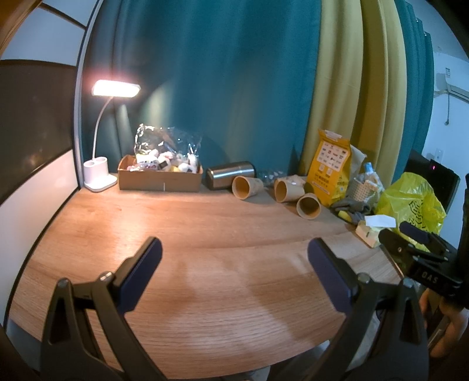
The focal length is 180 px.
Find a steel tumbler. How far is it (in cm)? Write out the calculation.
Position in the image: (230, 173)
Edge pixels: (226, 163), (231, 185)
Apparent span = √((231 - 226)² + (185 - 163)²) = 23 px
Actual span ≈ 7.3 cm
Distance from the camera = focal length · actual span / apparent span = 180 · 7.3 / 23 = 57.1 cm
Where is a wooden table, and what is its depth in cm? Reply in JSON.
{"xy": [205, 234], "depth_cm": 38.0}
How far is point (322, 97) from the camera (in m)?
0.601
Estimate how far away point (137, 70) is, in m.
0.388
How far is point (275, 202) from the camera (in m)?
0.575
